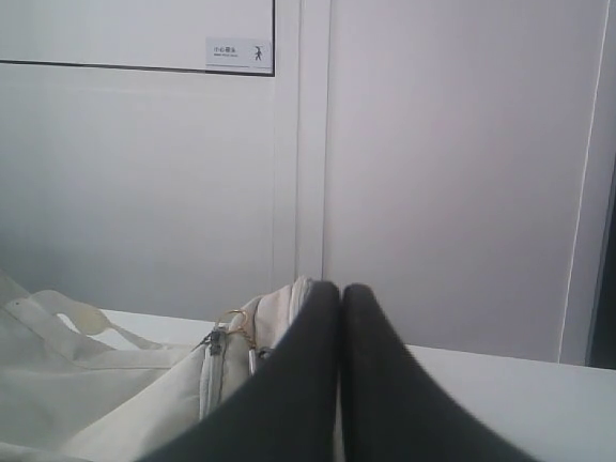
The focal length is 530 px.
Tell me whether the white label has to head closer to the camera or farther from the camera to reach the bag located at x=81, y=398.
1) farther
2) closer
2
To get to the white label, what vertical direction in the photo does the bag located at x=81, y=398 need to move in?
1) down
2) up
2
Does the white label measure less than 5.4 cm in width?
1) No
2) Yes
1
